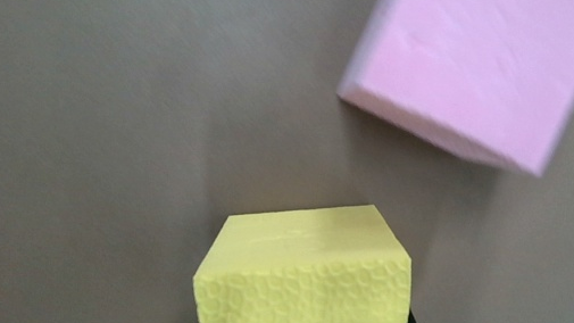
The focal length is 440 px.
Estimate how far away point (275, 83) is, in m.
0.177
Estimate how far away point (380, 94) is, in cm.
12.6
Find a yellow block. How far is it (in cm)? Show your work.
Position in the image: (302, 291)
Opposite edges: (199, 317), (407, 317)
Span in the image = 407 - 199 = 208 px
Real span: about 5.7 cm
Distance from the camera = focal length * real span / span in the image = 440 * 5.7 / 208 = 12.1 cm
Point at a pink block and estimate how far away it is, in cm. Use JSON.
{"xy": [493, 18], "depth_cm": 12.4}
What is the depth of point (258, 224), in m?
0.163
